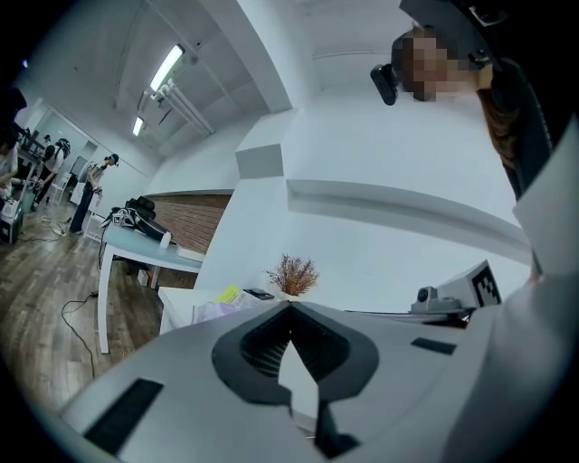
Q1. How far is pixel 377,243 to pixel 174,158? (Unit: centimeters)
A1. 484.1

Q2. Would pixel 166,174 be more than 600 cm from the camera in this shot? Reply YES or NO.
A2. NO

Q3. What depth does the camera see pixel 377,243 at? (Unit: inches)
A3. 26.3

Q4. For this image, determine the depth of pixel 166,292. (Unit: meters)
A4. 0.305

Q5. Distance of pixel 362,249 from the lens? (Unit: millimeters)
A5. 690

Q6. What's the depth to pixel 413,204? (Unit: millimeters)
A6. 610

